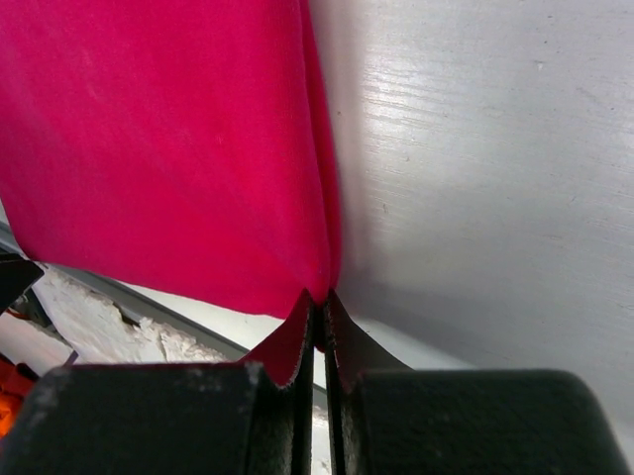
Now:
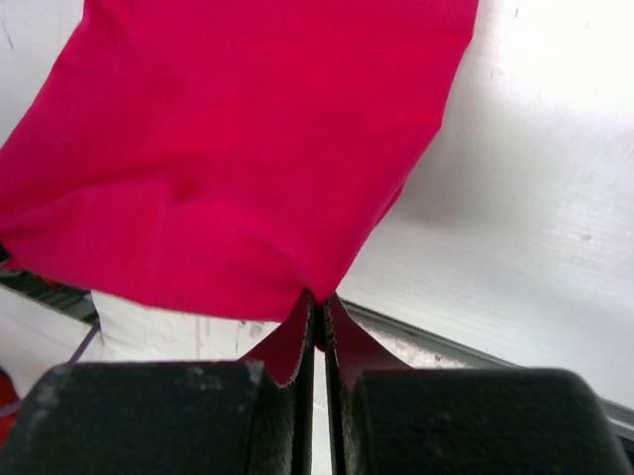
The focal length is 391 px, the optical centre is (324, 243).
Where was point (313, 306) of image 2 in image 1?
on the gripper
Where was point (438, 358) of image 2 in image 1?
hidden
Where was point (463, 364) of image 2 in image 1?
hidden
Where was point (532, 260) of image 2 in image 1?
[522, 341]
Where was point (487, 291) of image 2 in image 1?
hidden
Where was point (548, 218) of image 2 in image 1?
[543, 268]
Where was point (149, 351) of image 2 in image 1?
hidden
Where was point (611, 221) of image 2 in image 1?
out of view
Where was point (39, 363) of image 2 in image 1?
hidden
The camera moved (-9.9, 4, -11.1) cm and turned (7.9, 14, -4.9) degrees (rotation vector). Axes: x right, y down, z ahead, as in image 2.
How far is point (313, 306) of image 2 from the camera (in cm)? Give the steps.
Match in image 1: it moves with the camera, so can't triangulate
Depth ~ 12.9 cm
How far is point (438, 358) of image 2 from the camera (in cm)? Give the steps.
Match in image 1: hidden, so can't triangulate
Depth ~ 27.5 cm
